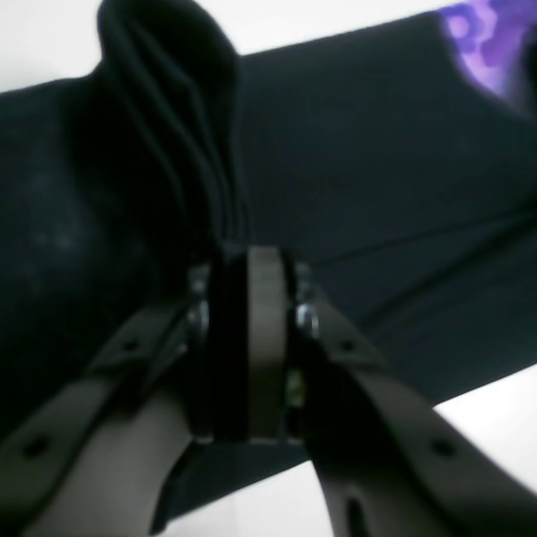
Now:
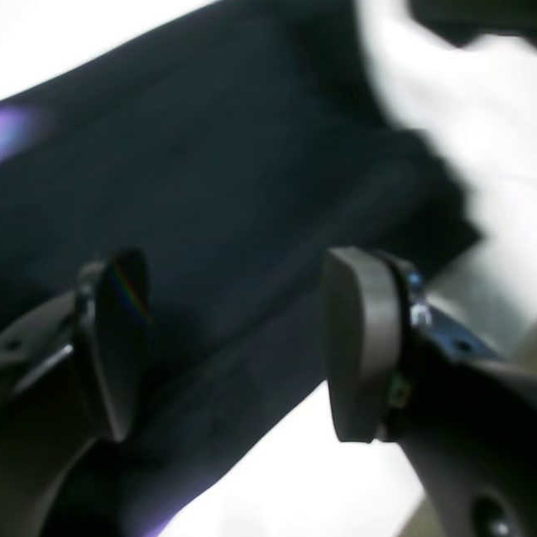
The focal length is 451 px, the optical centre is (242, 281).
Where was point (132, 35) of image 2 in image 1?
out of view
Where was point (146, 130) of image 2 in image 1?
out of view
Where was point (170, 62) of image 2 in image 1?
out of view
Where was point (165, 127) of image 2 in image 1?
out of view
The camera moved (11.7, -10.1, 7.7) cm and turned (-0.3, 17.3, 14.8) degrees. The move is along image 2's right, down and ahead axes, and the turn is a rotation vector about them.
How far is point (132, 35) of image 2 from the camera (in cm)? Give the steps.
In image 1: out of view, so can't triangulate
Depth by eye ≈ 17.6 cm
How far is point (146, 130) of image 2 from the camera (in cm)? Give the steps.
In image 1: out of view, so can't triangulate
Depth by eye ≈ 17.7 cm
